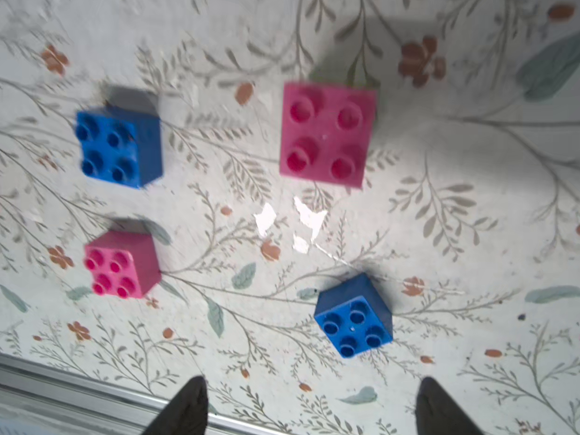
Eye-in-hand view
- The dark blue square lego brick seen at (351, 315) — how far ahead of the fingertips along the approach axis?
- 6.2 cm
- Is the gripper to the left of the dark blue square lego brick seen at (351, 315) in the image?
- yes
- Teleop check — nudging the hand 8 cm forward, would it still be short of the pink square plastic brick seen at (326, 114)?
- no
- In which direction and by how much should the end effector translate sideways to align with the pink square plastic brick seen at (326, 114)?
- right 0.3 cm
- need the TCP aimed at the pink square plastic brick seen at (326, 114), camera frame up or down?
- up
